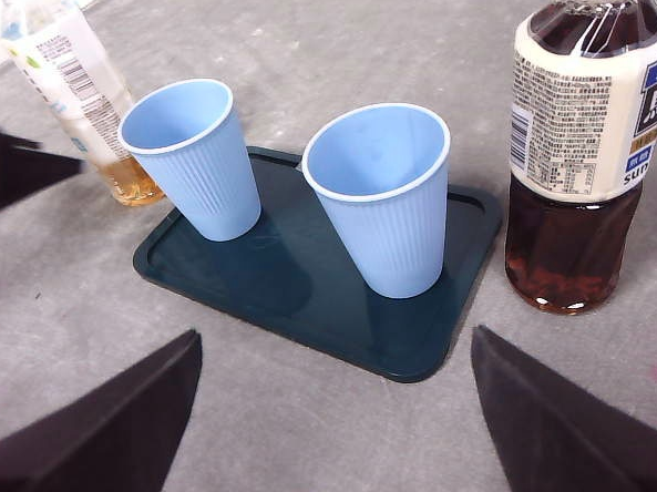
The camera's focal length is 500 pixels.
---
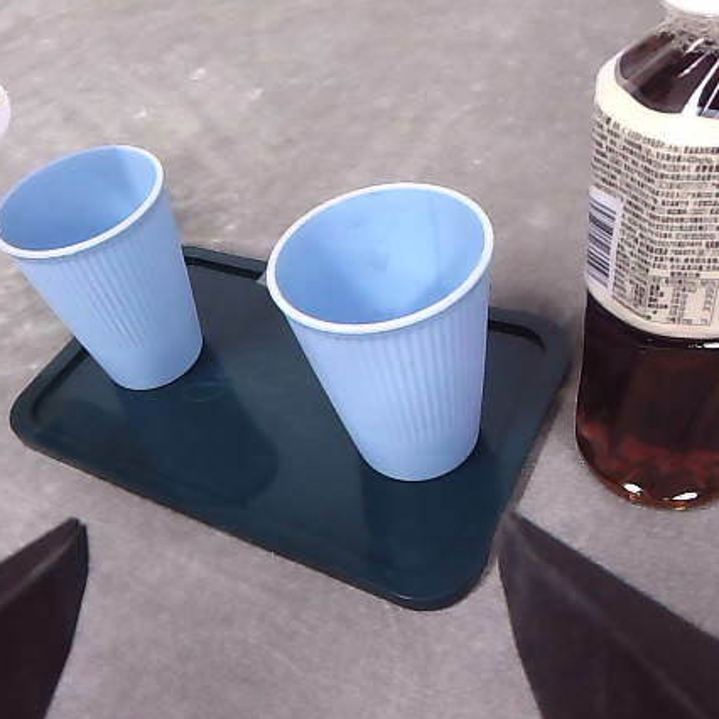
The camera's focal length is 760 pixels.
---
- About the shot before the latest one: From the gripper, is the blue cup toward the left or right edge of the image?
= left
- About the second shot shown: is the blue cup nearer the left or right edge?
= left
